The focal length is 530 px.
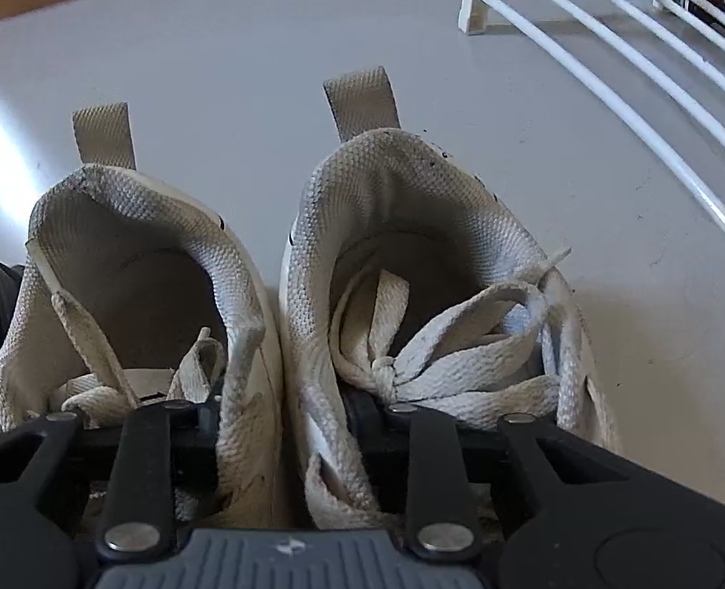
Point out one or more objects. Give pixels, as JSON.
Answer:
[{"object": "white wire rack", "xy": [657, 72]}]

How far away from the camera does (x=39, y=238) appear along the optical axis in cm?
12.6

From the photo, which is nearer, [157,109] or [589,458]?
[589,458]

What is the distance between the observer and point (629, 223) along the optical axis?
275mm

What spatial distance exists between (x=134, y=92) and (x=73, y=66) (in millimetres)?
105

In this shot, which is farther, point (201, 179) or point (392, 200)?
point (201, 179)

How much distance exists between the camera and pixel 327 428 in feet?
0.33

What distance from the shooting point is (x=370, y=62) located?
1.222ft

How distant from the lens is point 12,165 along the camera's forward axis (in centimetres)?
32.4

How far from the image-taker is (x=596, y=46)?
385 mm

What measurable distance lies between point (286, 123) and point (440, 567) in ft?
1.03

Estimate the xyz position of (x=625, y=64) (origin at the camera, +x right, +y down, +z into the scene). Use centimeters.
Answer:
(22.1, -18.1, 36.7)

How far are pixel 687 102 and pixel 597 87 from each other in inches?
2.57

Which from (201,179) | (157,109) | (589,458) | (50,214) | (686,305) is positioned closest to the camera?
(589,458)

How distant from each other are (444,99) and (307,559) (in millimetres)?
335

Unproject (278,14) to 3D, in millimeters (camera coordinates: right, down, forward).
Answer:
(-71, -251, 427)

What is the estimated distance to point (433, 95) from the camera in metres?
0.34

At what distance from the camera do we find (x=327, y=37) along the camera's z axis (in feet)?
1.30
